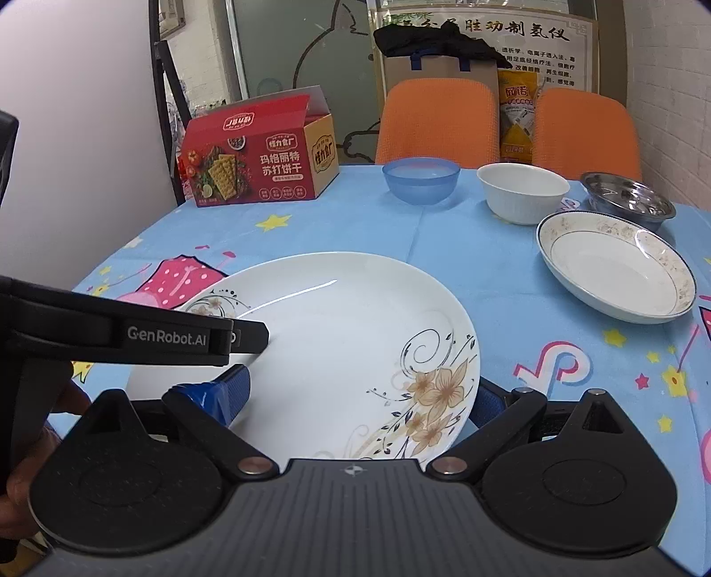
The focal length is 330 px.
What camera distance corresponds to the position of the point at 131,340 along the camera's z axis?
8.9 centimetres

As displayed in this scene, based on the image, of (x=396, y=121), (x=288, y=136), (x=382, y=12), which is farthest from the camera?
(x=382, y=12)

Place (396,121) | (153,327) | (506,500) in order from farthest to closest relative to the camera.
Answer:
1. (396,121)
2. (153,327)
3. (506,500)

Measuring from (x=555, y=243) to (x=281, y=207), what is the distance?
0.360m

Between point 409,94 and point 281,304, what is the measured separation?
35.78 inches

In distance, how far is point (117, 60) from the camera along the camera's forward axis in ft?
1.422

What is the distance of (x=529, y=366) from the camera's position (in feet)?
0.636

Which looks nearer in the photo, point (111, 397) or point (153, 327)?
point (111, 397)

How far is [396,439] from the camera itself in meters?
0.120

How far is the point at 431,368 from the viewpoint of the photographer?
0.137 metres

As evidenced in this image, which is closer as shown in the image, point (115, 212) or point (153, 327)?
point (153, 327)

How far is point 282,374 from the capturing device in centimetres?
15.8

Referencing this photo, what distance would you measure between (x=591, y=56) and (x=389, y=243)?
1.363m

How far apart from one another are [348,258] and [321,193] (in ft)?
1.065

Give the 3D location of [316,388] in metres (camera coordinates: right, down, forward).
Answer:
(-0.018, 0.047, 0.151)

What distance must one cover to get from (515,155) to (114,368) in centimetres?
133.1

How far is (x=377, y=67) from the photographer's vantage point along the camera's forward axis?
1196 mm

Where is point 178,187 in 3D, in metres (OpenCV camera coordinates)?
(-0.456, -0.260, 0.741)

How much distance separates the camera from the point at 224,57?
1.399 metres

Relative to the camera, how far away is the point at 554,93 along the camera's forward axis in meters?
0.709

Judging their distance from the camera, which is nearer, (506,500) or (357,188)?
(506,500)

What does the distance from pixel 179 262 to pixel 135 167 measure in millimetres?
447

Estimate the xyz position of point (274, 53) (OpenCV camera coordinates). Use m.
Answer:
(-0.404, -1.181, 1.327)
